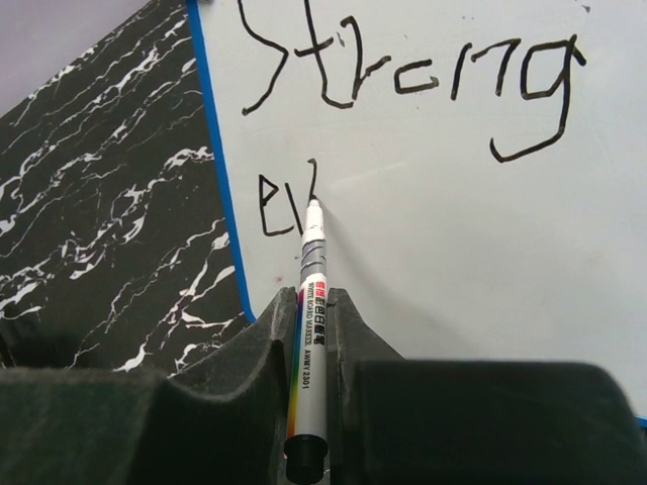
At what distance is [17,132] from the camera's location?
1.592ft

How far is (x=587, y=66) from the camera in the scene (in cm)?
14.5

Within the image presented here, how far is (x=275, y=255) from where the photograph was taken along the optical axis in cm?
24.2

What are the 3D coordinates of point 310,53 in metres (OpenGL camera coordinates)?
(-0.005, 0.078, -0.180)

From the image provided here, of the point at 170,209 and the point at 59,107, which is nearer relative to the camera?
the point at 170,209

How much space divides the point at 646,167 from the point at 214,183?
0.309 meters

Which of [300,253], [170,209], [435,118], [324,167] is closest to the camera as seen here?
[435,118]

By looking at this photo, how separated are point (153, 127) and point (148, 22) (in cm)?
17.4

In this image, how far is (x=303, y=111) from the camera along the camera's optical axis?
0.636 feet

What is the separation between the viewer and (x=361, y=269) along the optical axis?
0.739 ft

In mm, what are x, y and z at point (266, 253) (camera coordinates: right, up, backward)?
(-31, -6, -243)

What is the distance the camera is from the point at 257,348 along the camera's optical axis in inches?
3.55

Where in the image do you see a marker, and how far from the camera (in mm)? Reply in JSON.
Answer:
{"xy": [312, 243], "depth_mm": 176}

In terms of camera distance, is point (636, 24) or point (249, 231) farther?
point (249, 231)

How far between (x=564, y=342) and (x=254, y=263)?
0.164 meters

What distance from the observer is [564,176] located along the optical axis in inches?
6.48

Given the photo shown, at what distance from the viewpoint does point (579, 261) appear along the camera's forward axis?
0.179 meters

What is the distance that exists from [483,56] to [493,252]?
0.082m
